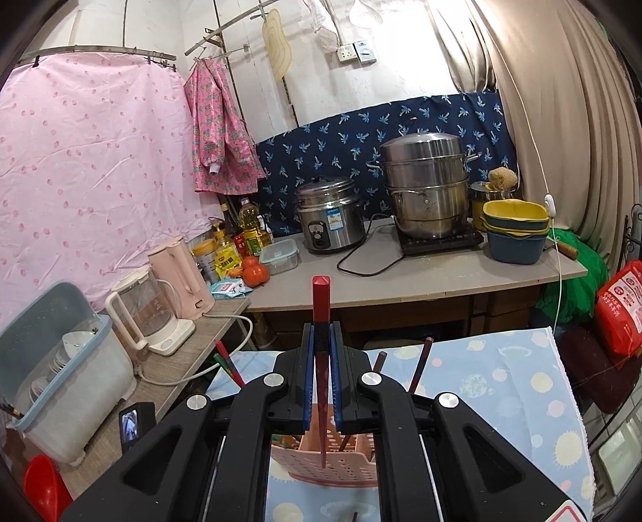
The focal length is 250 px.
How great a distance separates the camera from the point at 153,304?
1.832 ft

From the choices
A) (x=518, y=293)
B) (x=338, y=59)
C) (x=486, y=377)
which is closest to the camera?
(x=486, y=377)

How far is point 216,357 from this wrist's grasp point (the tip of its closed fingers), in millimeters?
193

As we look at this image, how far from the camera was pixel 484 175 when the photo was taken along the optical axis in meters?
0.812

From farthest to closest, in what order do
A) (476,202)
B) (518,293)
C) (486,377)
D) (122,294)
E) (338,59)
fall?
(338,59) → (476,202) → (518,293) → (122,294) → (486,377)

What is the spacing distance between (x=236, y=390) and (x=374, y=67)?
1.345m

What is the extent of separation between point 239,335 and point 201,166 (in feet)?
2.405

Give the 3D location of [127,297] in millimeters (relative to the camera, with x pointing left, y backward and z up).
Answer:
(510, -501, -73)

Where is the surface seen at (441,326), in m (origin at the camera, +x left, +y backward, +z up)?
(-0.462, -0.880, -0.220)

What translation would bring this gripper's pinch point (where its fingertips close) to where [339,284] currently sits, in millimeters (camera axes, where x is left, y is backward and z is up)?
(-48, -603, -6)

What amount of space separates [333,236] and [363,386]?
0.840 m

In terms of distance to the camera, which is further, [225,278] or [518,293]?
[225,278]

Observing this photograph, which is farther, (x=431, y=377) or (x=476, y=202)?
(x=476, y=202)

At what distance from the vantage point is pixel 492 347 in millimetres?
393

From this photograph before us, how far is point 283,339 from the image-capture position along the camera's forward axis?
93.0cm

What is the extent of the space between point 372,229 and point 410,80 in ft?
2.502

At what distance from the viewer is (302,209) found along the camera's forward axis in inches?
35.51

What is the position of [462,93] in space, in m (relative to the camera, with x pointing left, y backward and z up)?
(-0.592, -0.731, 0.749)

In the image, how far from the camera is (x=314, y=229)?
35.36 inches

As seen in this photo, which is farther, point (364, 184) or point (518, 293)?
point (364, 184)

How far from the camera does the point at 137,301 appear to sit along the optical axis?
0.522 meters

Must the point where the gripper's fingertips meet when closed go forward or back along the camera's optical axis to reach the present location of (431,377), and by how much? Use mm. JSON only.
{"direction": "forward", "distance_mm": 261}

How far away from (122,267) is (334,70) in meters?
1.232

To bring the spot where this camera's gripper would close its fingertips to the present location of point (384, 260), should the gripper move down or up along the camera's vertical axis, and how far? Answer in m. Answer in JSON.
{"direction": "up", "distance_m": 0.066}

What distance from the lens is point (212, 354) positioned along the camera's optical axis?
1.962ft

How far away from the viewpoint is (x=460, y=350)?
1.375 ft

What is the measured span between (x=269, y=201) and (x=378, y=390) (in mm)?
1263
